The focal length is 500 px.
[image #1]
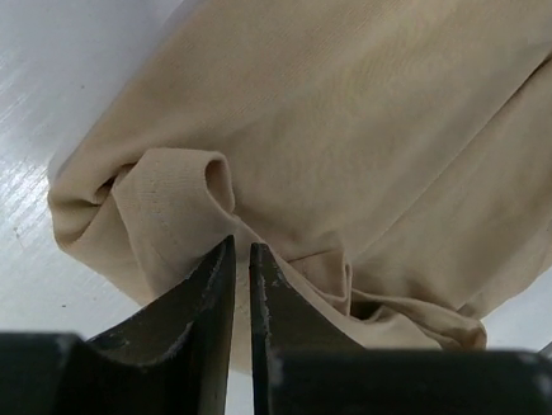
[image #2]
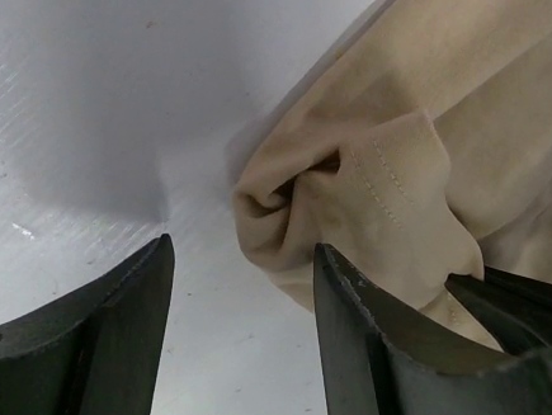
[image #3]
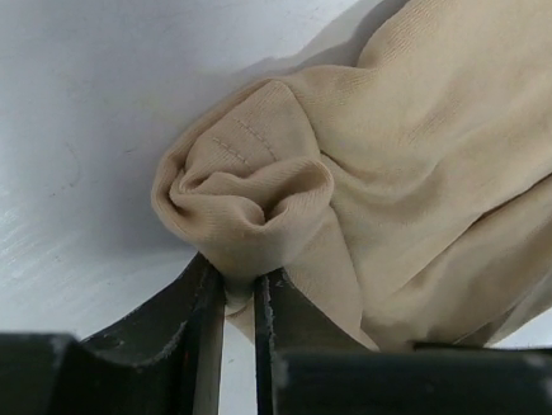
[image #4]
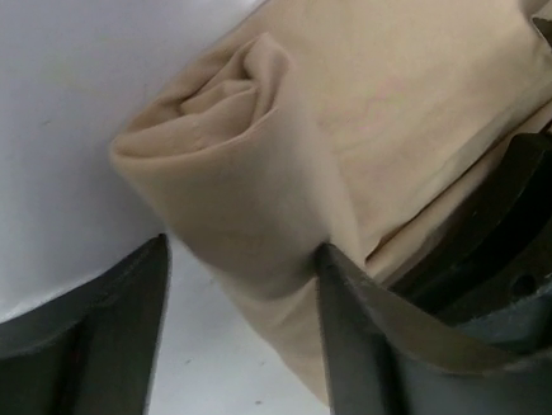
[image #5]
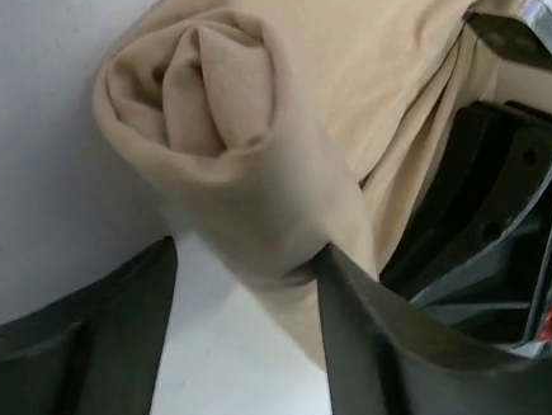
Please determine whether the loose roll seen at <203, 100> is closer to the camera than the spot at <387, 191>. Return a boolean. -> True
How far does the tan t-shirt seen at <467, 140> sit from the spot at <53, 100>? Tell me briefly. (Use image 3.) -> Close to 12.7 cm.
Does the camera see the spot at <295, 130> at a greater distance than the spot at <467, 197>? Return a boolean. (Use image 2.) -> False
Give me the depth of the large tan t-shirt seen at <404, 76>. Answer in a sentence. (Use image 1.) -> I'd estimate 15.7 cm.
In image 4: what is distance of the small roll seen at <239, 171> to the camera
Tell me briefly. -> About 12.5 cm from the camera.
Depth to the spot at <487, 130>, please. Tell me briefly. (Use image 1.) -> 18.9 cm from the camera.
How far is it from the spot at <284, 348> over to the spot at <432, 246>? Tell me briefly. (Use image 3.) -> About 13.4 cm, straight-line.
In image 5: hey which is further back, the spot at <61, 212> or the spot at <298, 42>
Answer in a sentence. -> That's the spot at <298, 42>.
